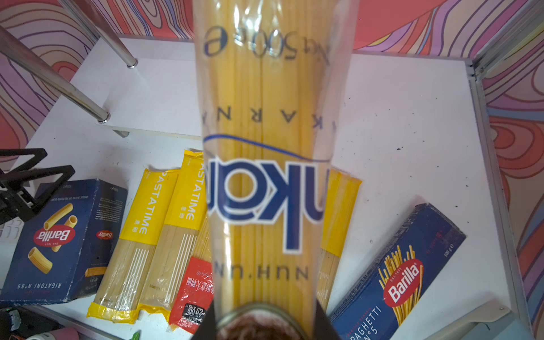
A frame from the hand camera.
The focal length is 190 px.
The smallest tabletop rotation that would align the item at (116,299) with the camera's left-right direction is 83 deg.
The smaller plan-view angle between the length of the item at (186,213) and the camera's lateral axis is 82 deg.
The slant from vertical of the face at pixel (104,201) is 6 deg.
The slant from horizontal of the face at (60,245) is 5 deg.
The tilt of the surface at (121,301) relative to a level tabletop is 7 deg.
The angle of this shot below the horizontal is 68 deg.
